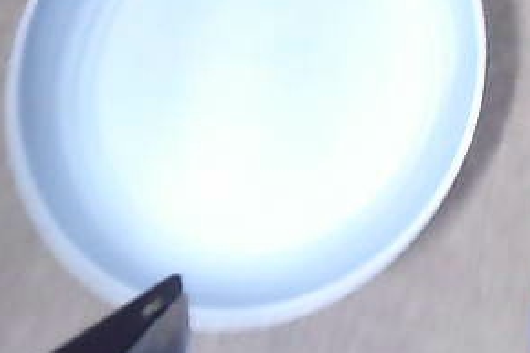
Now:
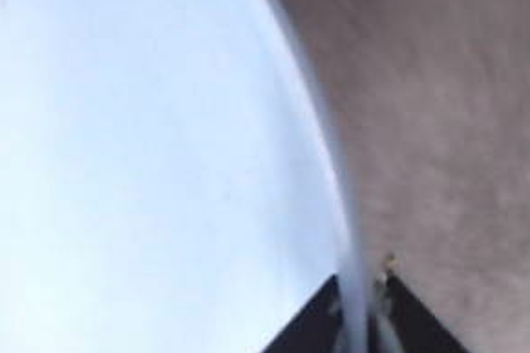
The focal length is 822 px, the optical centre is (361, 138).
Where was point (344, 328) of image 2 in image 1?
on the gripper
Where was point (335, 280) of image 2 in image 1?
on the gripper
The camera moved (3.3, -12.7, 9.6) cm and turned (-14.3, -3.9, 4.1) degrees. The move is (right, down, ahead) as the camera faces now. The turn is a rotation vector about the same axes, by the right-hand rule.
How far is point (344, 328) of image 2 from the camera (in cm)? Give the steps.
In image 1: it moves with the camera, so can't triangulate
Depth by eye: about 11.1 cm
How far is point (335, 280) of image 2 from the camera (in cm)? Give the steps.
In image 1: it moves with the camera, so can't triangulate
Depth by eye: about 12.4 cm
